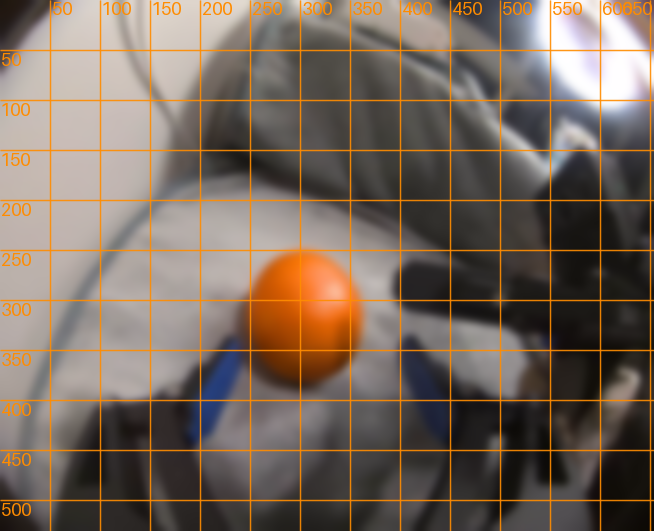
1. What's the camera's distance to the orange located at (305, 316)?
Somewhere near 0.110 m.
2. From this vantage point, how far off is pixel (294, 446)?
The depth is 0.106 m.
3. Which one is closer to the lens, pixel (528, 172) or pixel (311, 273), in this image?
It looks like pixel (311, 273) is nearer.
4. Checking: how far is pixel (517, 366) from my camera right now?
Depth: 0.233 m.
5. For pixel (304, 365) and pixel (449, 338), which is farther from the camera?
Looks like pixel (449, 338).
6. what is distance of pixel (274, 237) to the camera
Depth: 0.208 m.
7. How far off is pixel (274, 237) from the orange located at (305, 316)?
0.114 m
